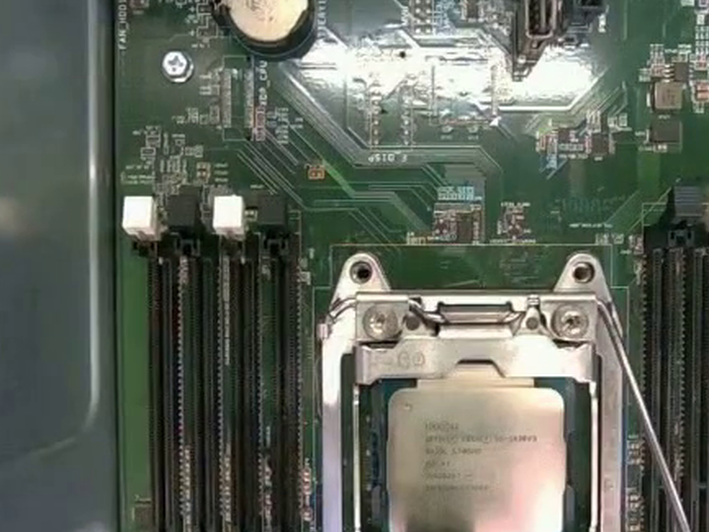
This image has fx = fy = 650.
How far is the surface at (428,179) from me, looking through this camera (inches)?
6.5 inches

I'd like the distance from the camera to the lowered cpu cover @ (457,357). (in inches)
6.1 inches

Give the depth of the printed cpu @ (477,460) relative to the camera. (in inches)
6.0 inches

From this vantage point, how far off is the surface at (493,243) (inches)?
6.4 inches

how far away is the lowered cpu cover @ (457,357) from the printed cpu @ (477,460)
(in inches)
1.0 inches

